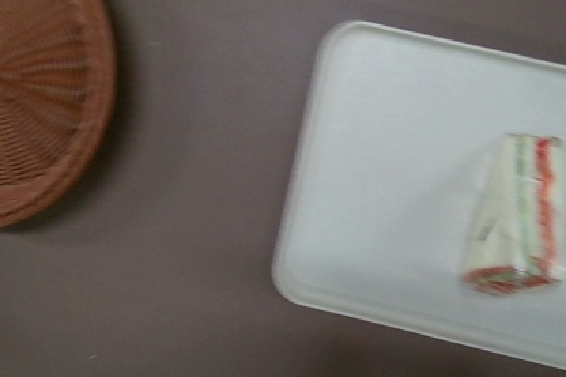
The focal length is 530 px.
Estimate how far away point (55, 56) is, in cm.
49.3
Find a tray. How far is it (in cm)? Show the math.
Location: (384, 180)
Edges: (478, 347), (540, 61)
Size in pixels = sqrt((540 - 478)^2 + (347 - 61)^2) = 293 px
Physical size: about 26.5 cm
Distance = focal length * physical size / size in pixels = 530 * 26.5 / 293 = 47.9 cm
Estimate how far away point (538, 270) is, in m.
0.400
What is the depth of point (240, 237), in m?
0.516
